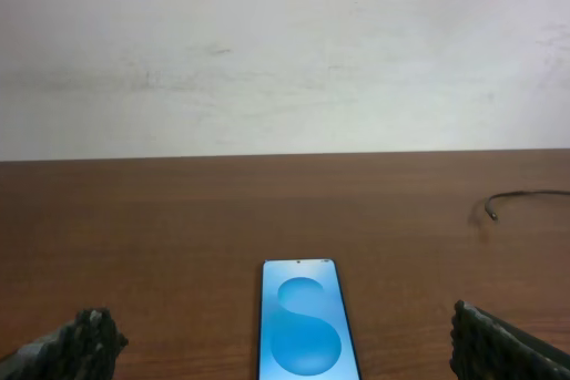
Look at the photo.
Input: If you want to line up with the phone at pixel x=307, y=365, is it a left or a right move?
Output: right
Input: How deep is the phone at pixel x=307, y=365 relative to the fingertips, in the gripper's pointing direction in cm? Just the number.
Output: 11.7
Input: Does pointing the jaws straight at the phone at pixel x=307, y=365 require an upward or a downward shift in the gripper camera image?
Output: down
